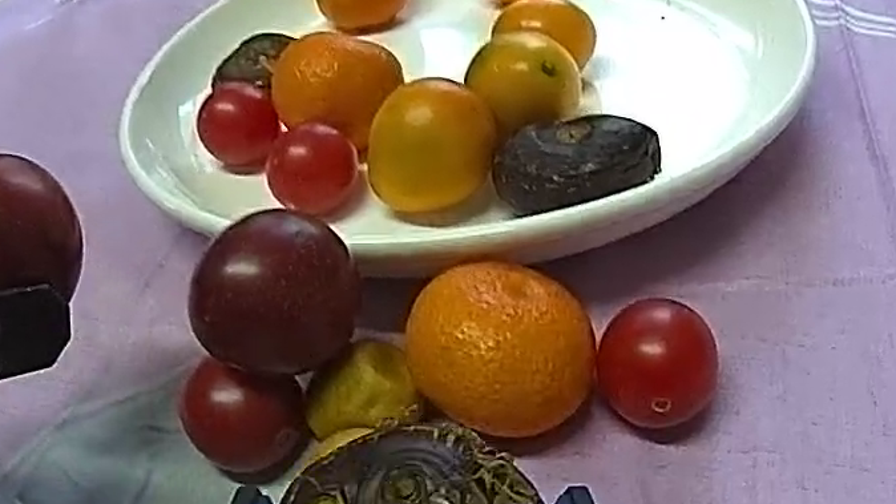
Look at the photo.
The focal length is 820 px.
If the arms must not cross, with one working from the image's left and the other from its right, which object goes to the right arm, the red tomato located at (658, 359) or the yellow-green fruit located at (362, 390)?
the red tomato
Hooking the white plate located at (702, 35) and towing it leftward across the picture would take it which way, away from the centre or toward the centre?
toward the centre
If one arm comes in from the left edge of the photo and another from the right, which arm is nearer to the white plate located at (702, 35), right or left?
right
Looking through the camera, which side of the yellow-green fruit located at (362, 390) does the red tomato located at (658, 359) not sit on, right or left?
left
